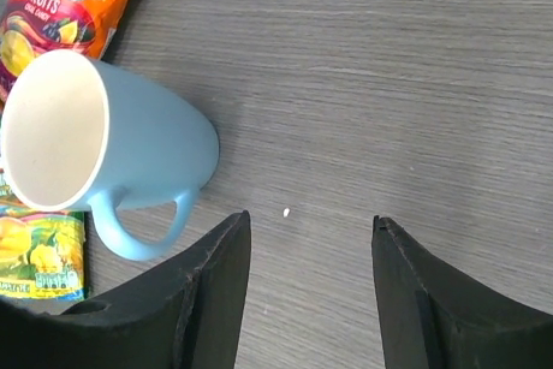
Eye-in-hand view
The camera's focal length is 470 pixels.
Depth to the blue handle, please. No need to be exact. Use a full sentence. From the lens, the blue handle is about 22 centimetres away.
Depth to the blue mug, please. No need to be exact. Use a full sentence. From the lens, the blue mug is about 22 centimetres away.
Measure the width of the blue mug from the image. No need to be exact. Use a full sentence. The estimated width of the blue mug is 8 centimetres.
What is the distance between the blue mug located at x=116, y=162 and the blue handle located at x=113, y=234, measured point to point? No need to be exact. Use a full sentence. In the real scene, the blue mug located at x=116, y=162 and the blue handle located at x=113, y=234 are separated by 3 centimetres, point to point.
